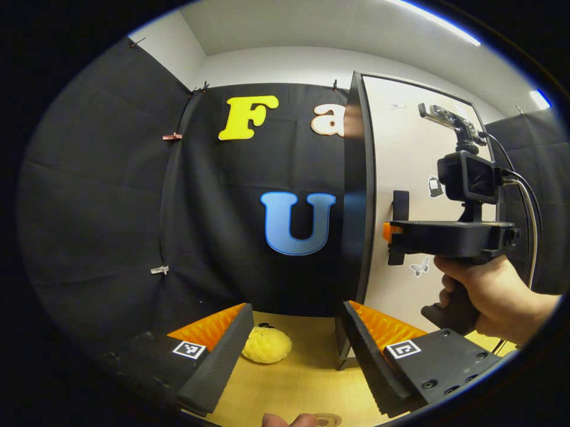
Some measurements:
closest between point (365, 112) and point (402, 216) = point (402, 216)
closest between point (427, 129) and point (155, 163) = point (427, 129)
closest between point (401, 130) and point (236, 196) = point (401, 130)
estimated depth of point (369, 327) (cm) = 9.0
range point (427, 129) to point (369, 327) (cm) = 45.6
